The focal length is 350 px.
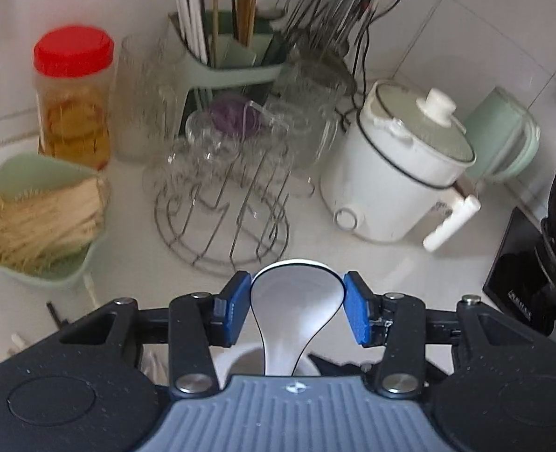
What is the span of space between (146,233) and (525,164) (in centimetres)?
69.9

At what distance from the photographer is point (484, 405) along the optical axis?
0.162ft

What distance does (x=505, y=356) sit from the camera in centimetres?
6.2

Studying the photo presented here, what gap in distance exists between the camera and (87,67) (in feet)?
0.919

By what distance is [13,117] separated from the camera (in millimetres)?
337

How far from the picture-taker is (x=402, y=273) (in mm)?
488

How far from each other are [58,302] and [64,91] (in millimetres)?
207

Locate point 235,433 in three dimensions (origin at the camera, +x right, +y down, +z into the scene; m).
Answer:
(-0.007, 0.034, 0.050)

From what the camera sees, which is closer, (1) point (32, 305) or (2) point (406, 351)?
(2) point (406, 351)

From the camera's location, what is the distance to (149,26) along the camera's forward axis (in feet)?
1.239

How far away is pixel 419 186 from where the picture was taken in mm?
406

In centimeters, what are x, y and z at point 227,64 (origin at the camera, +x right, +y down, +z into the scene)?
(-7.0, -21.5, 42.9)

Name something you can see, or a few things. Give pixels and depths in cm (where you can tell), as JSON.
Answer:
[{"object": "white jar", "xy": [233, 365]}, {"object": "green utensil caddy", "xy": [229, 59], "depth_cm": 42.7}, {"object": "red-lidded jar", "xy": [75, 96], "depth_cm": 29.5}, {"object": "white ceramic spoon", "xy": [294, 302]}, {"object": "wire glass rack", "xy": [224, 204]}, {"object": "white rice cooker", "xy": [397, 171], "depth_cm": 40.1}]

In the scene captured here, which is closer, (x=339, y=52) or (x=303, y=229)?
(x=303, y=229)

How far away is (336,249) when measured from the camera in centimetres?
46.9

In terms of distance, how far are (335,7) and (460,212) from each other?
1.225 feet

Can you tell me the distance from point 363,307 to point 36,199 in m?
0.297

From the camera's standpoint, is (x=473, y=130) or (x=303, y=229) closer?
(x=303, y=229)
